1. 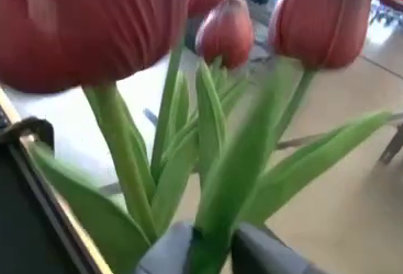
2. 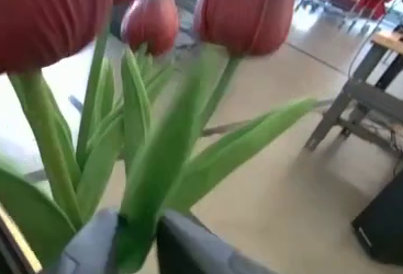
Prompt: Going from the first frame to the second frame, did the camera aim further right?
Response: Yes.

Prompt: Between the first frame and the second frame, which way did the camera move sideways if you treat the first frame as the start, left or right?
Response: Right.

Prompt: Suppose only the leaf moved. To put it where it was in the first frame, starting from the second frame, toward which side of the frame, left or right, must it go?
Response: Right.

